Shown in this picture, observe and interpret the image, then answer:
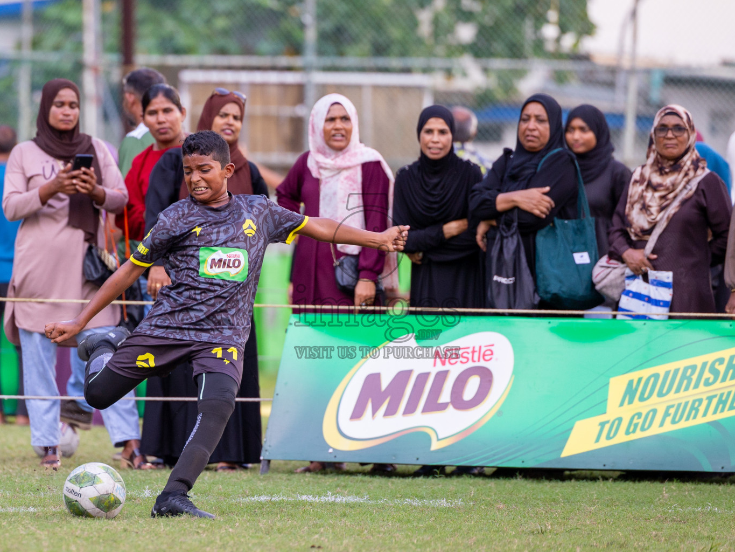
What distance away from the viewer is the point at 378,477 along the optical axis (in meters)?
11.4

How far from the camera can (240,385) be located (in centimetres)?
1202

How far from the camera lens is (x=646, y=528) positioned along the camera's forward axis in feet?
28.0

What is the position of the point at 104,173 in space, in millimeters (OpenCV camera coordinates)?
(-1793, -700, 12643)

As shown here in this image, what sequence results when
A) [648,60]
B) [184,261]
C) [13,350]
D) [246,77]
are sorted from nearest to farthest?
1. [184,261]
2. [13,350]
3. [648,60]
4. [246,77]

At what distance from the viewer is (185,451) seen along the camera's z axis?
28.0 ft

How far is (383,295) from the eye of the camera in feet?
41.8

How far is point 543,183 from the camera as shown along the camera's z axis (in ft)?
39.4

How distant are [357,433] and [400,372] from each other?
462 mm

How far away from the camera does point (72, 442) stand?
12.8 metres

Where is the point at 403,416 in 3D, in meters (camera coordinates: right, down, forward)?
(0.22, 0.86, 11.31)

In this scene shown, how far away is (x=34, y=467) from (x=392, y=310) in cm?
249

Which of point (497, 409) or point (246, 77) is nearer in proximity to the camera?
point (497, 409)

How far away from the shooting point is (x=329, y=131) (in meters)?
12.6

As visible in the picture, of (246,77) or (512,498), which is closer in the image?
(512,498)

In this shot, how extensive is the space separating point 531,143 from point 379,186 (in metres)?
1.08

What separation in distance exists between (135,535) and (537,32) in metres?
23.5

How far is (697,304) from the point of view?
1176cm

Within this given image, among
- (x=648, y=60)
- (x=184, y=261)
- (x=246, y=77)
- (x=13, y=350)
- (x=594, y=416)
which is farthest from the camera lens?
(x=246, y=77)

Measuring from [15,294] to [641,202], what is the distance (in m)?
4.20

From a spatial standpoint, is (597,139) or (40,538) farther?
(597,139)

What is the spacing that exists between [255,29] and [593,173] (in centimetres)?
2141

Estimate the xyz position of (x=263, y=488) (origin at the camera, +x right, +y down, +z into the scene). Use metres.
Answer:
(-0.58, 1.19, 10.38)
